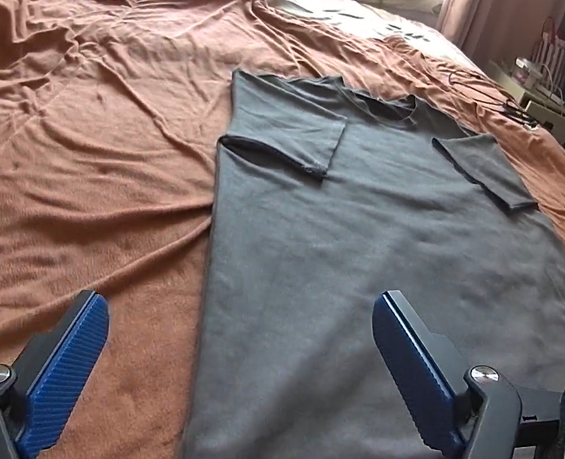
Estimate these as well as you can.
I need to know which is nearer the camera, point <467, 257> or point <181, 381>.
Point <181, 381>.
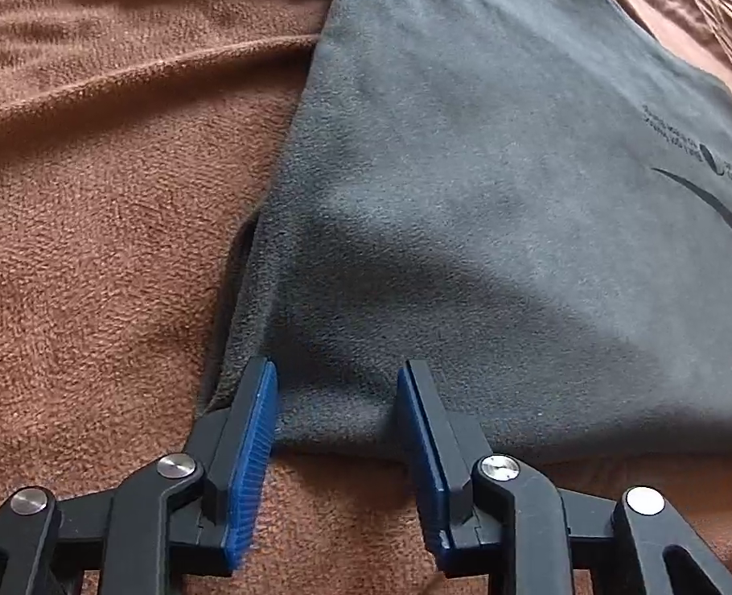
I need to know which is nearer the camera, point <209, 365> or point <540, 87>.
Point <209, 365>.
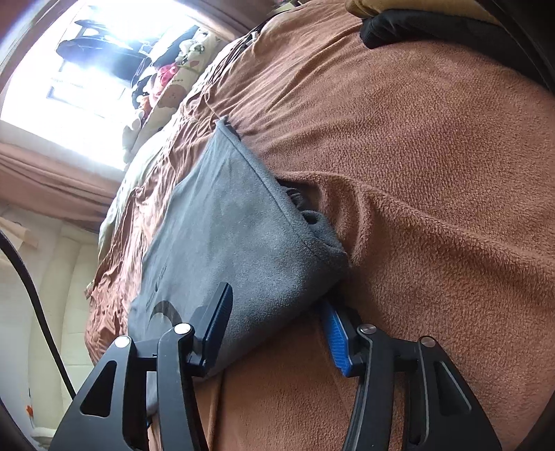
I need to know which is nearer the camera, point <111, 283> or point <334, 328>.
Point <334, 328>.
